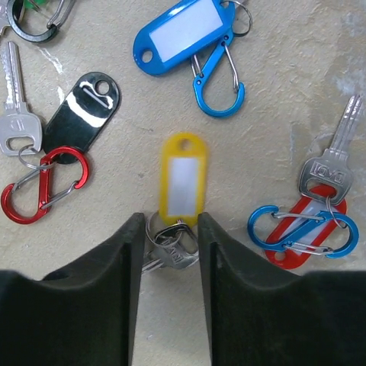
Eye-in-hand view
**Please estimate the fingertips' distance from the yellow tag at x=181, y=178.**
It measures 0.8 inches.

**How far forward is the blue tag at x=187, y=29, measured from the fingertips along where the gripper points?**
2.0 inches forward.

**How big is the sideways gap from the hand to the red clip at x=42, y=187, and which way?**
Roughly 2.5 inches to the left for the red clip at x=42, y=187.

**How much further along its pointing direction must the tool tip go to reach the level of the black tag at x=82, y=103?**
Looks like 1.5 inches.

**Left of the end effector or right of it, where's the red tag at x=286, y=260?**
Confirmed: right.

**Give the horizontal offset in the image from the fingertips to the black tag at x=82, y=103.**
Should be 1.6 inches to the left.

